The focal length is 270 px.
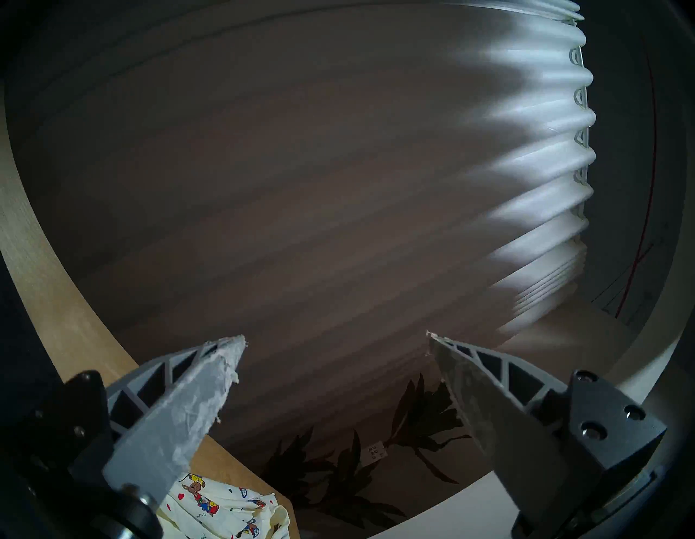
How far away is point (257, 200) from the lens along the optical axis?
0.802 meters

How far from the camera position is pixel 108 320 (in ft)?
2.549

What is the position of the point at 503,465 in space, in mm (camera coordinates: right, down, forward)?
(46, 56, 63)

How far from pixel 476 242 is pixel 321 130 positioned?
2.813ft

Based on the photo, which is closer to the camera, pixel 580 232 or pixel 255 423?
pixel 255 423

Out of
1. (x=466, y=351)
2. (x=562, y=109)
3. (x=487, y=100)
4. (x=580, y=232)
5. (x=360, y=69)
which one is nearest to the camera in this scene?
(x=466, y=351)

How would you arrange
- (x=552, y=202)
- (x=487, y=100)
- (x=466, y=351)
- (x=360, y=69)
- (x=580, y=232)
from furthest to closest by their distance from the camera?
(x=580, y=232)
(x=552, y=202)
(x=487, y=100)
(x=360, y=69)
(x=466, y=351)

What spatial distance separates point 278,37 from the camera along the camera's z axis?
62.5 centimetres

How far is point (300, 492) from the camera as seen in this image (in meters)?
1.059

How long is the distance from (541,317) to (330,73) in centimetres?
198.3

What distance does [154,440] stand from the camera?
5.8 centimetres

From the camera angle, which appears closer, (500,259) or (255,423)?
(255,423)

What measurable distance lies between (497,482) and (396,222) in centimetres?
94.8

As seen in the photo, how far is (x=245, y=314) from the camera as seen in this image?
934mm

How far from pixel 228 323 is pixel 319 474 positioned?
0.819 meters

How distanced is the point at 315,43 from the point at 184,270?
781 millimetres

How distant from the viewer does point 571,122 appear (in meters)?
1.088

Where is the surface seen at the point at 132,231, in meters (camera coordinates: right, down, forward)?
(-0.614, -0.107, 0.705)

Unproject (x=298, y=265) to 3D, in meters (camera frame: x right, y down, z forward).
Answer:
(-0.154, -0.008, 0.932)

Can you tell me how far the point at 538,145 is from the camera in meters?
1.129

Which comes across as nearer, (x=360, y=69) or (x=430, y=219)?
(x=360, y=69)

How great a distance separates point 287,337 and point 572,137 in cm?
184.1

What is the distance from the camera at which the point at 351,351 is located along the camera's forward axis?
1.164 m
